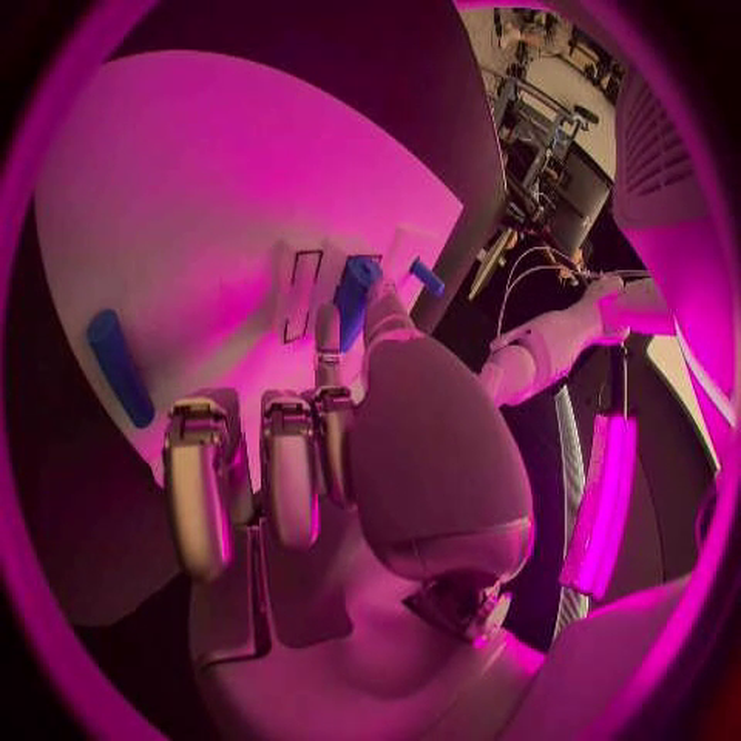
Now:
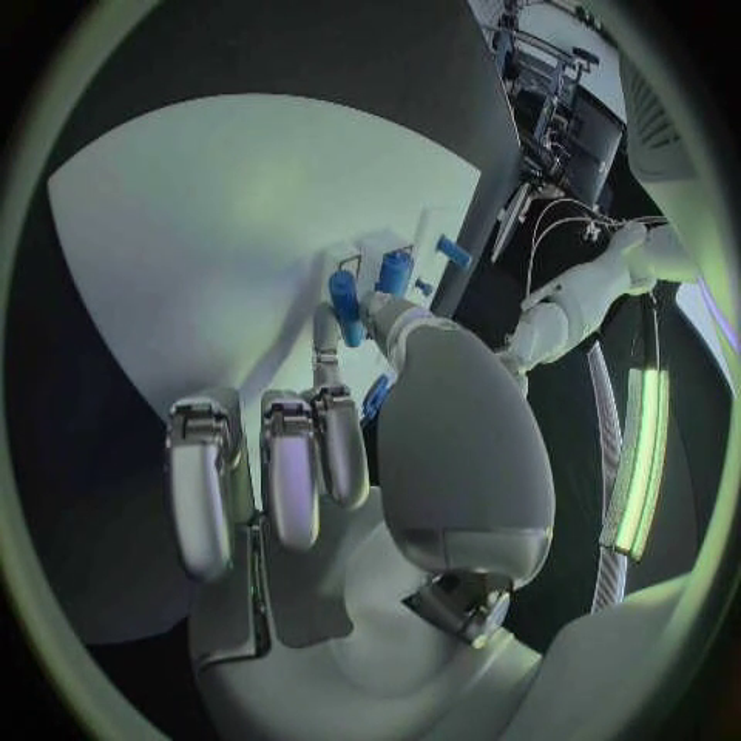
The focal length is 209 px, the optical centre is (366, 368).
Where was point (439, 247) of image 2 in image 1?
[413, 269]
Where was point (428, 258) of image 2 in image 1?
[401, 278]
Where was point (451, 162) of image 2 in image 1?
[434, 188]
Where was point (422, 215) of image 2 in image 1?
[398, 234]
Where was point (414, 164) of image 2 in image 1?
[394, 179]
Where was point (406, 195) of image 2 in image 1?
[383, 209]
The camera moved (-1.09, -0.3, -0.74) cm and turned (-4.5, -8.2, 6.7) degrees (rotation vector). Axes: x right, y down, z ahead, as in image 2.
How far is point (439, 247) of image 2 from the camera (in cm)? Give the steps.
In image 1: (413, 269)
Lens distortion: too large to triangulate
Estimated depth ≈ 22.8 cm
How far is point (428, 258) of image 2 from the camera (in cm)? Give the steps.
In image 1: (401, 278)
Lens distortion: too large to triangulate
Estimated depth ≈ 23.4 cm
